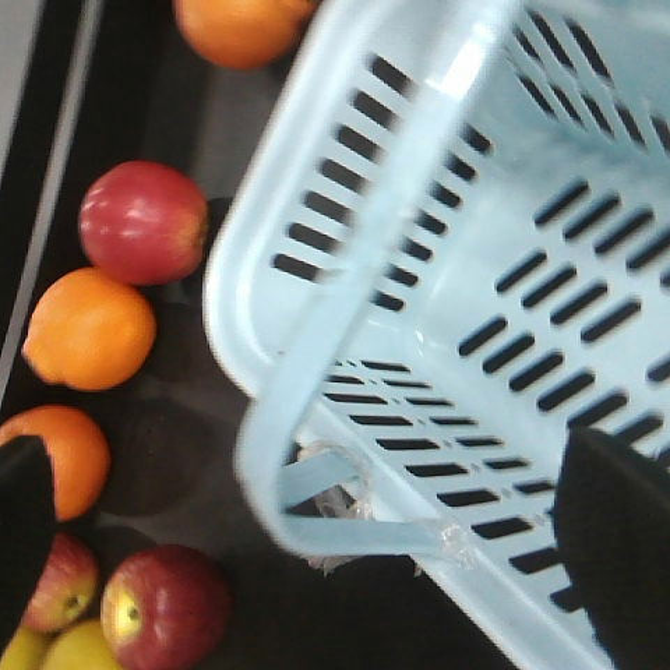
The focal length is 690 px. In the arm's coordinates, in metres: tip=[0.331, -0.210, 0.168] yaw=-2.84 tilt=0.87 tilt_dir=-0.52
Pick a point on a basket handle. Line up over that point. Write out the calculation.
Basket handle: pixel (468, 35)
Where the gripper would land: (644, 465)
Error right in the picture: about 0.019 m (as if seen from straight overhead; perspective puts the point's pixel left of the landing spot)
Error up in the picture: about 0.097 m
Picture right, in the arm's axes = (cos(yaw), sin(yaw)) = (cos(-2.84), sin(-2.84)) = (-0.955, -0.297)
Picture up, in the arm's axes = (-sin(yaw), cos(yaw)) = (0.297, -0.955)
Move = error right * picture right + error up * picture up = 0.019 * (-0.955, -0.297) + 0.097 * (0.297, -0.955) = (0.011, -0.098) m
New position = tip + move = (0.331, -0.210) + (0.011, -0.098) = (0.342, -0.308) m
Distance to move = sqrt(0.011^2 + (-0.098)^2) = 0.099 m
Lined up to begin with (within 0.02 m)? 0.099 >= 0.02, so no
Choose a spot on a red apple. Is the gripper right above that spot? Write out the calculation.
Red apple: pixel (143, 215)
Where the gripper would land: (644, 465)
Error right in the picture: about -0.292 m
Error up in the picture: about 0.165 m
Picture right, in the arm's axes = (cos(yaw), sin(yaw)) = (cos(-2.84), sin(-2.84)) = (-0.955, -0.297)
Picture up, in the arm's axes = (-sin(yaw), cos(yaw)) = (0.297, -0.955)
Move = error right * picture right + error up * picture up = -0.292 * (-0.955, -0.297) + 0.165 * (0.297, -0.955) = (0.328, -0.071) m
New position = tip + move = (0.331, -0.210) + (0.328, -0.071) = (0.659, -0.281) m
Distance to move = sqrt(0.328^2 + (-0.071)^2) = 0.336 m
Lined up (within 0.02 m)? 0.336 >= 0.02, so no
